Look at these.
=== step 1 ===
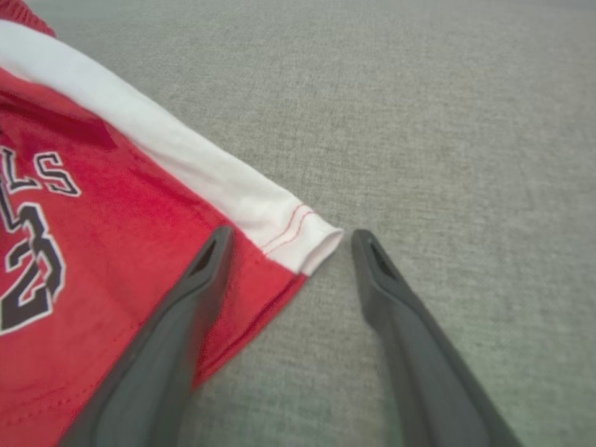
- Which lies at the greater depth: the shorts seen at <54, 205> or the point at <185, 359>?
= shorts seen at <54, 205>
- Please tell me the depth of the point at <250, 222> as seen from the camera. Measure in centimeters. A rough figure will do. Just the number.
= 10
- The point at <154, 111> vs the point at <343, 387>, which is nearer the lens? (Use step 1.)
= point at <343, 387>
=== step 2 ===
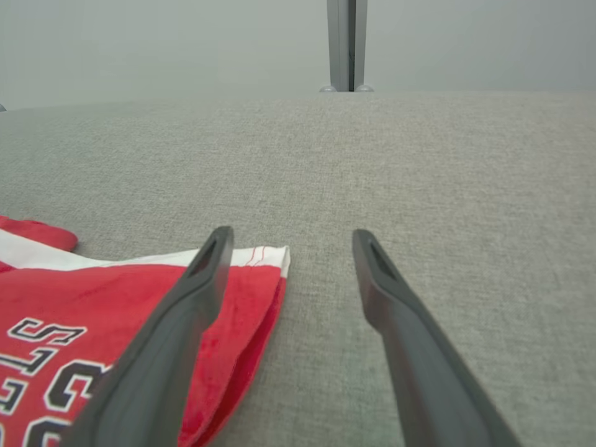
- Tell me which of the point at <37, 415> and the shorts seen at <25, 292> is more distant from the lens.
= shorts seen at <25, 292>
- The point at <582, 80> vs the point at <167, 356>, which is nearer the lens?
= point at <167, 356>
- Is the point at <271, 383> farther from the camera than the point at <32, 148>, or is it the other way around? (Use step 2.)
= point at <32, 148>
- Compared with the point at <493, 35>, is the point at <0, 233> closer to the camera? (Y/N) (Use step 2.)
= Y
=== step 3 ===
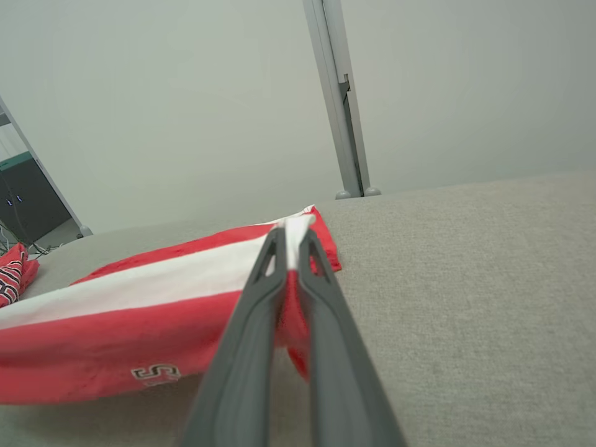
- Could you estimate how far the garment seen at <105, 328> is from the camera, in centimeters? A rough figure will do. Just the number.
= 13
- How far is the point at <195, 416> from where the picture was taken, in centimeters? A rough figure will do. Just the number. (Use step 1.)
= 7
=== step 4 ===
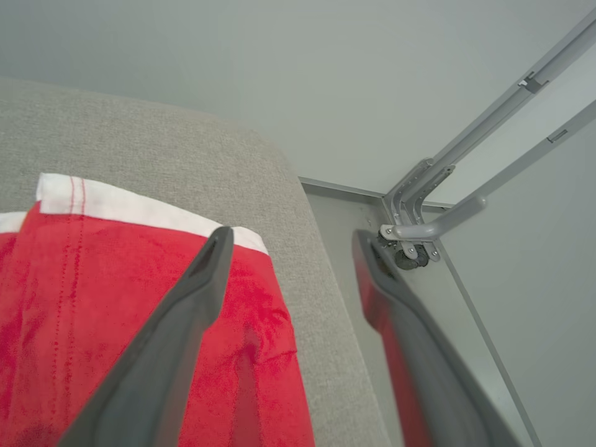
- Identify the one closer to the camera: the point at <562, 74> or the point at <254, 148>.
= point at <254, 148>
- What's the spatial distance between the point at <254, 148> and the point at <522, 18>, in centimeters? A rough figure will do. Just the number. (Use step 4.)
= 58
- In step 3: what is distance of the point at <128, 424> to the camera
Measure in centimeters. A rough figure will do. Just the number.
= 21
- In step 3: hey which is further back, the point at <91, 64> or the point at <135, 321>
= point at <91, 64>
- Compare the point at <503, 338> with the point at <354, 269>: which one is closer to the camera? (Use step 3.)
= point at <503, 338>
